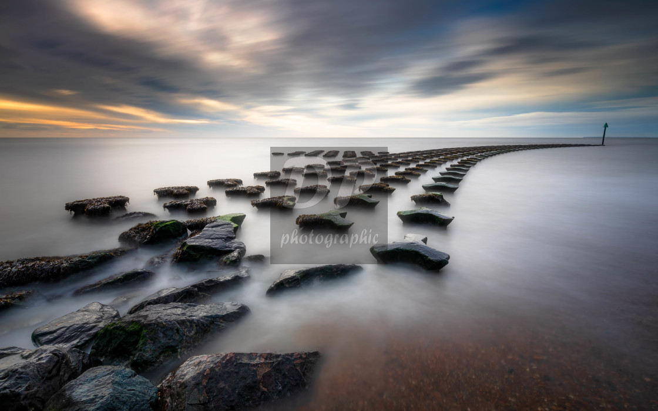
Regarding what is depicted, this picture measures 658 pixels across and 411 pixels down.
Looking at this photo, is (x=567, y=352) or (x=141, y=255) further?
(x=141, y=255)

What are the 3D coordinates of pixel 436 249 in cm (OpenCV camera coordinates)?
(135, 55, 334)

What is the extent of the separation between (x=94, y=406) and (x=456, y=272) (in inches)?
120

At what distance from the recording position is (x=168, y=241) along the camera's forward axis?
12.6 feet

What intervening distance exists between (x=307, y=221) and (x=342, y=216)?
26.4 inches

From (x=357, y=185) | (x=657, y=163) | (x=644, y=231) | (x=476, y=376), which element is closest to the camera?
(x=476, y=376)

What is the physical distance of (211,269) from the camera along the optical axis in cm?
312

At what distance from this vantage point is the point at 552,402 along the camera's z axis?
148 centimetres

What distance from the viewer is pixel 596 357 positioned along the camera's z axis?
174 cm

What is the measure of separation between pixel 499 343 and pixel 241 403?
175 centimetres

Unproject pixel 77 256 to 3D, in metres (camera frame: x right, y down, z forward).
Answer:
(-3.04, 0.62, 3.23)

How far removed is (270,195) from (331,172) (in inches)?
152

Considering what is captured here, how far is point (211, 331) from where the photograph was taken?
79.4 inches

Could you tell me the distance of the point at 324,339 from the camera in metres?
2.04

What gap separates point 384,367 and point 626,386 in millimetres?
1378

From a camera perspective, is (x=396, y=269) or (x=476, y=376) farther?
(x=396, y=269)

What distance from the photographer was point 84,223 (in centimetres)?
482

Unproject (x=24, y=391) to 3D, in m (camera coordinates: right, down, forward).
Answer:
(-1.58, 0.96, 1.39)

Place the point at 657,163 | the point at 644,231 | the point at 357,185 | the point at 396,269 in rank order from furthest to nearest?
1. the point at 657,163
2. the point at 357,185
3. the point at 644,231
4. the point at 396,269

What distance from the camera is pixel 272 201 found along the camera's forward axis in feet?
18.5

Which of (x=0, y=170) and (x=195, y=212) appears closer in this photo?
(x=195, y=212)

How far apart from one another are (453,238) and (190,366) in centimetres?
359

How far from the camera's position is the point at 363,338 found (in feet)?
6.61
